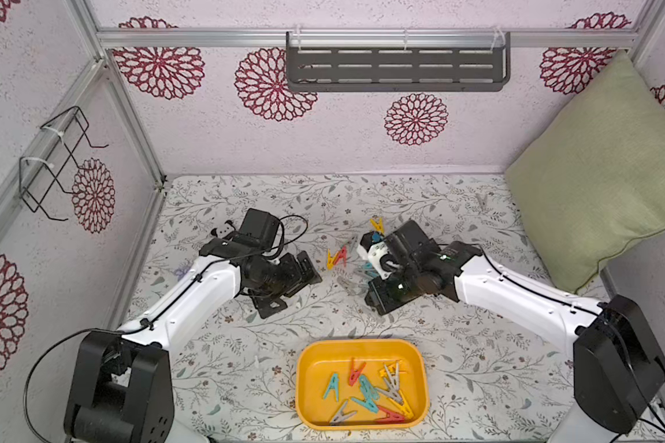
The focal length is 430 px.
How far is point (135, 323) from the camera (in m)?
0.482
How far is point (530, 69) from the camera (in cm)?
104.3
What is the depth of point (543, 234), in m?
0.944
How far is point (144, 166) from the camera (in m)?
1.211
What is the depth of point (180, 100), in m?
1.093
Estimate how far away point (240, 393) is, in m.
0.860
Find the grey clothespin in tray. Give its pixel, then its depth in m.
(338, 417), 0.816 m
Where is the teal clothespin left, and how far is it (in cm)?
(334, 383), 85.4 cm
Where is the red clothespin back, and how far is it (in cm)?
(356, 371), 87.3 cm
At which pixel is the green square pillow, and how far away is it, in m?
(615, 167), 0.873 m
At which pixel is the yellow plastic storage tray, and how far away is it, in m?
(341, 384), 0.861 m
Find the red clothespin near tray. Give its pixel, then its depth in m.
(390, 417), 0.818 m
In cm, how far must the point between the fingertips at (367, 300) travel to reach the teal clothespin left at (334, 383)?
17.7
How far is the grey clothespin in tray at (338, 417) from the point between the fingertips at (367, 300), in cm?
22.7
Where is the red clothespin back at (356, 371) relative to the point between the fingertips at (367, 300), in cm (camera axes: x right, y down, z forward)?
-2.2, 14.8, 1.0
